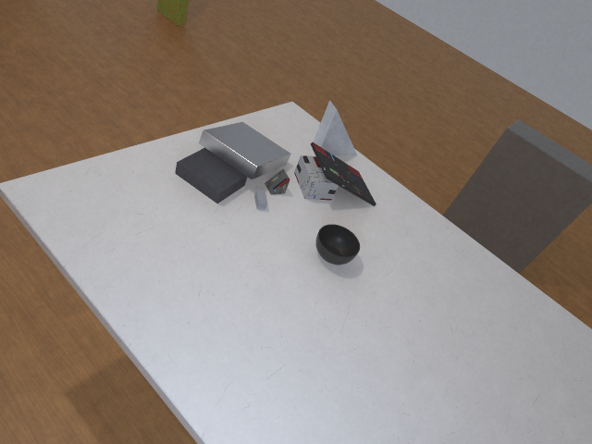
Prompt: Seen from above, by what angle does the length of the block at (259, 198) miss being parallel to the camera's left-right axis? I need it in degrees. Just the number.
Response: 78

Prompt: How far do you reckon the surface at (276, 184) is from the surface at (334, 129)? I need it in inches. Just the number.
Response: 10.7

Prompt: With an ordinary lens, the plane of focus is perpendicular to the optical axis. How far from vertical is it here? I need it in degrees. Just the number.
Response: 41

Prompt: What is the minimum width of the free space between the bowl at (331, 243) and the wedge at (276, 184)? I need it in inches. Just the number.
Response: 6.6

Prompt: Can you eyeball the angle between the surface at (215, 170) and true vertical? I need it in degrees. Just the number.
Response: 90

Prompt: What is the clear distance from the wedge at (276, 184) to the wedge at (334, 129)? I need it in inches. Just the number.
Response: 8.2

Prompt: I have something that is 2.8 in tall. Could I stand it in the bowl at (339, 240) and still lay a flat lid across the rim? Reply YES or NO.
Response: NO

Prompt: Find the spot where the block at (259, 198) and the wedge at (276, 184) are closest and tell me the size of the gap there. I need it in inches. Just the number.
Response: 1.1

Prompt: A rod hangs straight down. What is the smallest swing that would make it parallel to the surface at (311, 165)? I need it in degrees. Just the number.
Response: 89

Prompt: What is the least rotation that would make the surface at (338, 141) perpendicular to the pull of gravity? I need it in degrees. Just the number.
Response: 90

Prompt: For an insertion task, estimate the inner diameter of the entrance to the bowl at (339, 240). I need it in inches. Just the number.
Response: 3.8

